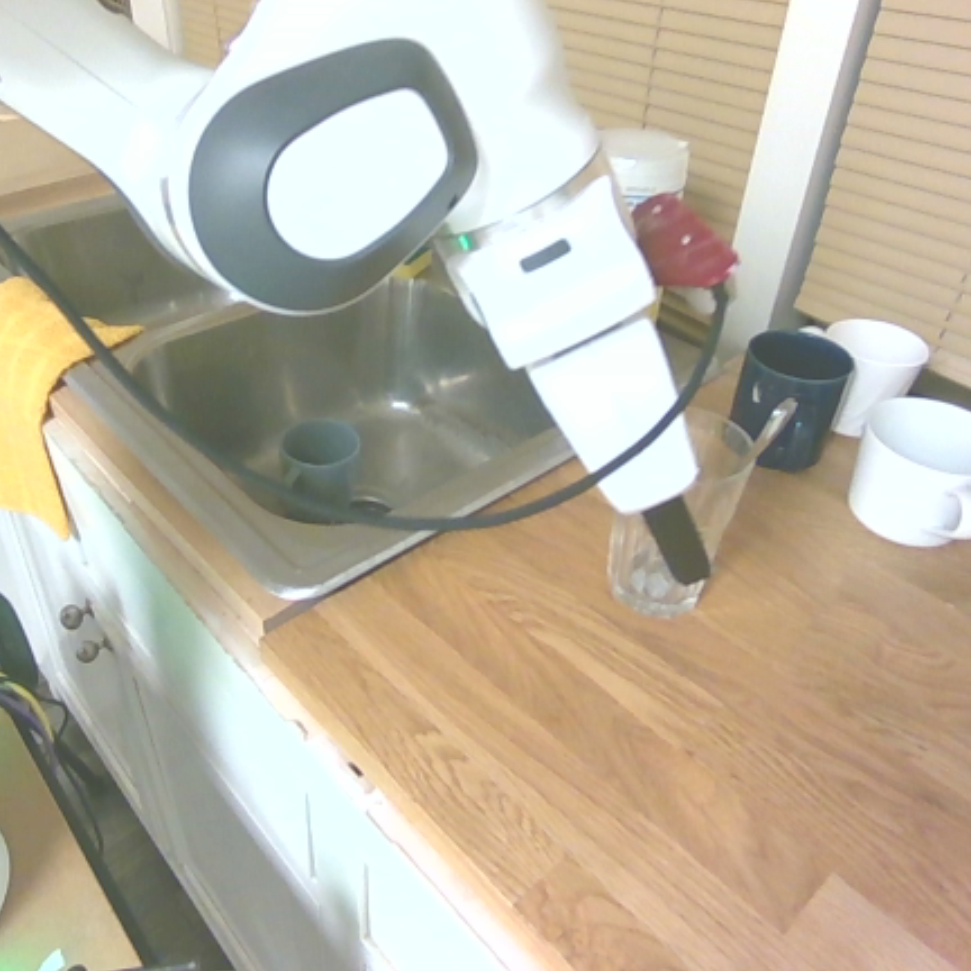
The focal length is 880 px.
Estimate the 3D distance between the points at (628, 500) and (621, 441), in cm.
2.7
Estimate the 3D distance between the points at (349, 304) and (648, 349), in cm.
11.5
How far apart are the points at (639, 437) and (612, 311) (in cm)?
5.1
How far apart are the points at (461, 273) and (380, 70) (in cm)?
9.8
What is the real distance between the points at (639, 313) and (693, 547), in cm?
14.5
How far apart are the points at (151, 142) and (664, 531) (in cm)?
29.2
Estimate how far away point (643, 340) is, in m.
0.337
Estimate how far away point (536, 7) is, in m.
0.338
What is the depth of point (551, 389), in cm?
34.6
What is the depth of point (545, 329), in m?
0.336
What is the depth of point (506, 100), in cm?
33.7
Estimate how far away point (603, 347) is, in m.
0.342
